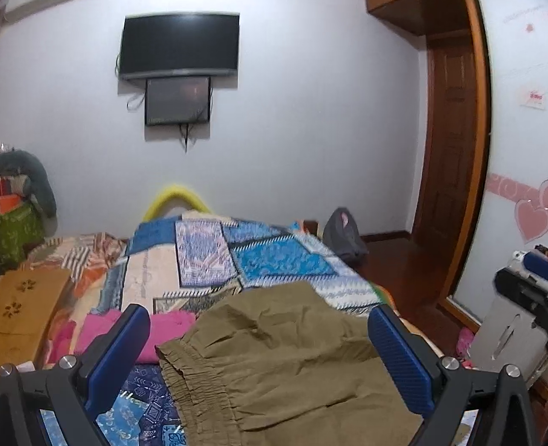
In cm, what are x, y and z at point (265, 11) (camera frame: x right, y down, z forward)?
(-3.0, -145.0, 135.8)

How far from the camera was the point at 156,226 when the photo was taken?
0.903 meters

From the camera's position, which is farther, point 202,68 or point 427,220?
point 427,220

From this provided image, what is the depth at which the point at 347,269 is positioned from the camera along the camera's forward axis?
2.410 feet

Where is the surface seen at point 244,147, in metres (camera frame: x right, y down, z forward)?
(-0.187, -0.498, 1.657)

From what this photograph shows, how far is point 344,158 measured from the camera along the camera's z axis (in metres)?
1.939

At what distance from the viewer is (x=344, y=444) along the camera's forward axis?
20.3 cm

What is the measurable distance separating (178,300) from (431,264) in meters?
2.031

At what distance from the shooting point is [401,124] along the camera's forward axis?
2.020m

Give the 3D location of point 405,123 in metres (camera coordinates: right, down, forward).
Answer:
(1.196, -0.900, 2.033)

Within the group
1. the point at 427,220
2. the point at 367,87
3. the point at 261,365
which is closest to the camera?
the point at 261,365

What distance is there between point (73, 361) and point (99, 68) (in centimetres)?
180.4

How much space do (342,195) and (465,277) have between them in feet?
3.753

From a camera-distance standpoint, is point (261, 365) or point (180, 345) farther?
point (180, 345)

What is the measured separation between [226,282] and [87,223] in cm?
134.3

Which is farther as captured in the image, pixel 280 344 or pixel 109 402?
pixel 280 344

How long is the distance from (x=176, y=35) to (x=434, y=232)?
2.526 meters

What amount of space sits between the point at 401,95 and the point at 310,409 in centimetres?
241.0

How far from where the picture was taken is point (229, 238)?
0.880 m

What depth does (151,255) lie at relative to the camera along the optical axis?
743 millimetres

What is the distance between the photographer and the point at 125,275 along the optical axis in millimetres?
664

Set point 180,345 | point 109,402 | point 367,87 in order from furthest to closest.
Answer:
point 367,87
point 180,345
point 109,402

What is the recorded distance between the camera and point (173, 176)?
5.124 feet
